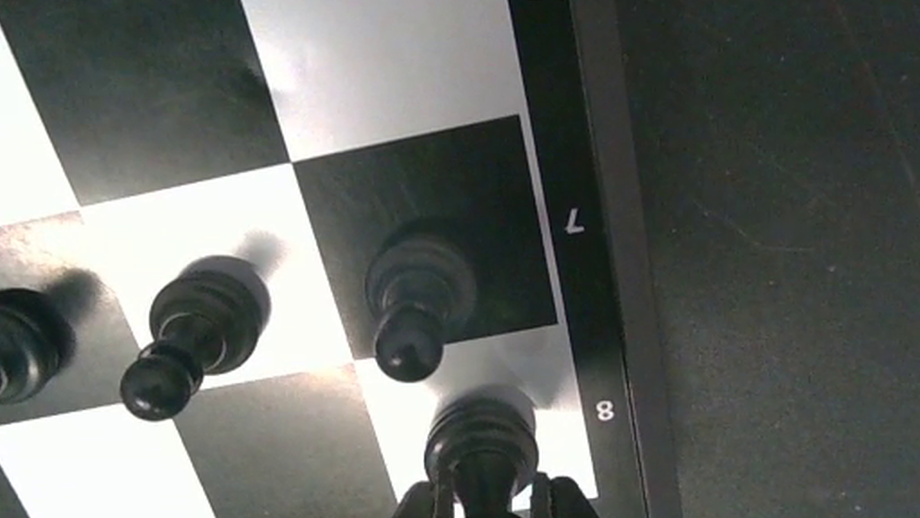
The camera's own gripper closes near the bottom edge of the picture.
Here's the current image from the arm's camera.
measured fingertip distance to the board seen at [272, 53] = 7 centimetres.
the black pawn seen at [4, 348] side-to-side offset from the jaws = 7 centimetres to the left.
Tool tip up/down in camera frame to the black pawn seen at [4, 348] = Up.
